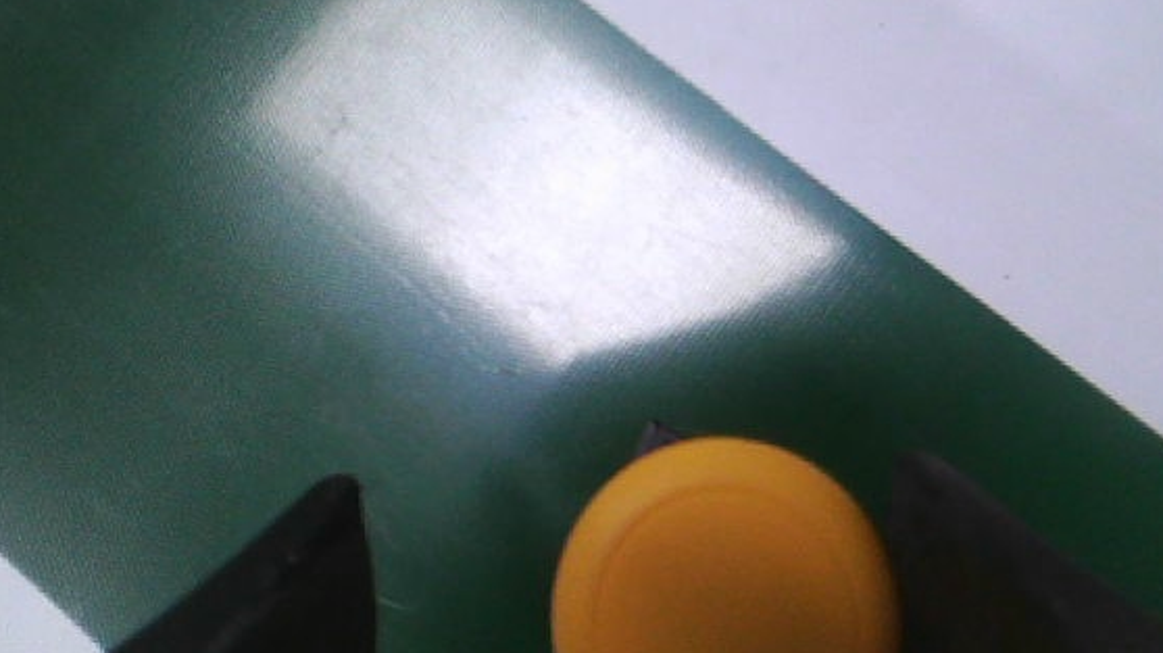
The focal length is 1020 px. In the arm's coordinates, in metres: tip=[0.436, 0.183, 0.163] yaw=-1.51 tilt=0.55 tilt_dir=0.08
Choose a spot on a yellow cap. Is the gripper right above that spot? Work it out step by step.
Yellow cap: at (726, 610)
Where the gripper would land: (644, 547)
Error right in the image ≈ 0.009 m
Error up in the image ≈ -0.006 m
Image right, in the arm's axes = (cos(yaw), sin(yaw)) = (cos(-1.51), sin(-1.51)) = (0.061, -0.998)
Image up, in the arm's axes = (-sin(yaw), cos(yaw)) = (0.998, 0.061)
Move = error right × image right + error up × image up = 0.009 × (0.061, -0.998) + (-0.006) × (0.998, 0.061) = (-0.005, -0.009) m
New position = tip + move = (0.436, 0.183) + (-0.005, -0.009) = (0.431, 0.174) m
Distance to move = √((-0.005)² + (-0.009)²) = 0.010 m
Lined up (within 0.02 m)? 0.010 < 0.02, so yes
